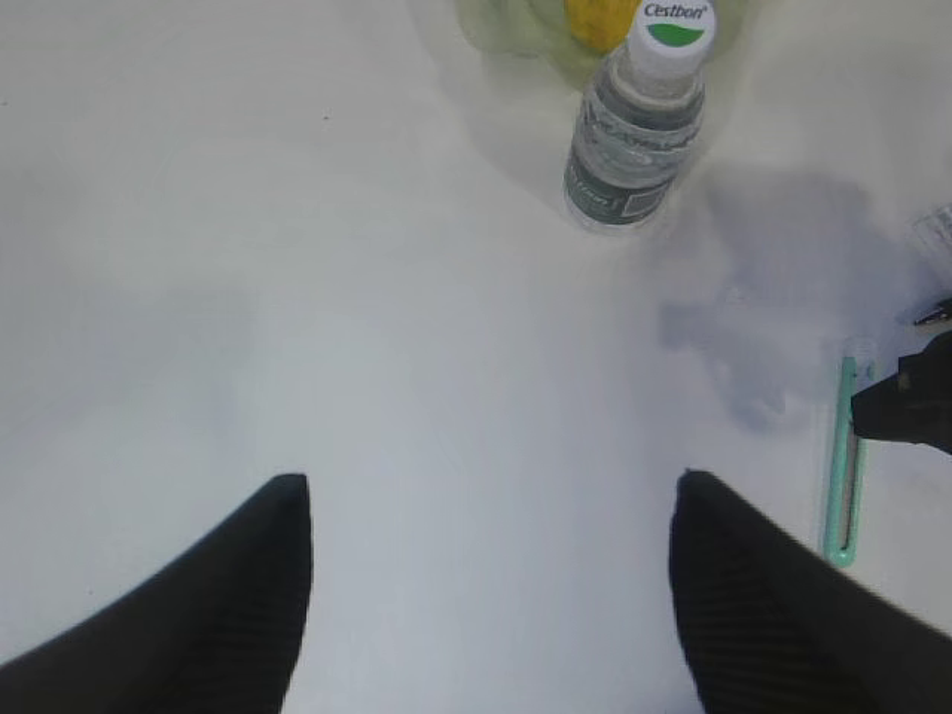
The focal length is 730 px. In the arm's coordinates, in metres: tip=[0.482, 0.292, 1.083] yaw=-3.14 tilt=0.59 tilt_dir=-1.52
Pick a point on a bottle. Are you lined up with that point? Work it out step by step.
Bottle: at (643, 100)
Spot straight below the gripper: (499, 504)
Gap right in the image ≈ 0.062 m
Gap up in the image ≈ 0.173 m
Image right, in the arm's axes = (cos(yaw), sin(yaw)) = (cos(-3.14), sin(-3.14)) = (-1.000, -0.002)
Image up, in the arm's axes = (-sin(yaw), cos(yaw)) = (0.002, -1.000)
Move = gap right × image right + gap up × image up = 0.062 × (-1.000, -0.002) + 0.173 × (0.002, -1.000) = (-0.062, -0.173) m
New position = tip + move = (0.482, 0.292) + (-0.062, -0.173) = (0.420, 0.119) m
Distance to move = √((-0.062)² + (-0.173)²) = 0.184 m
Lined up (within 0.02 m)? 0.184 ≥ 0.02, so no
